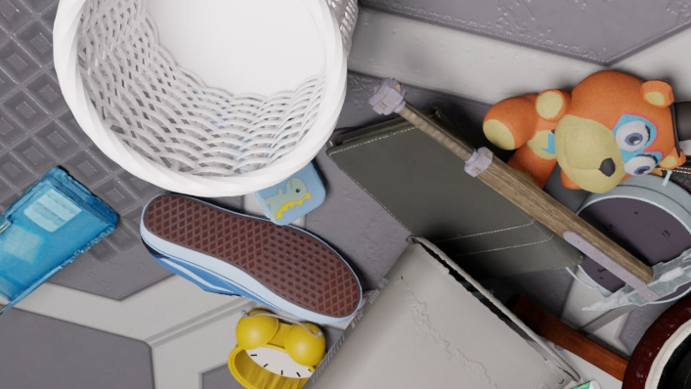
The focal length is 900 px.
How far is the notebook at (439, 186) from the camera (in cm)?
82.9
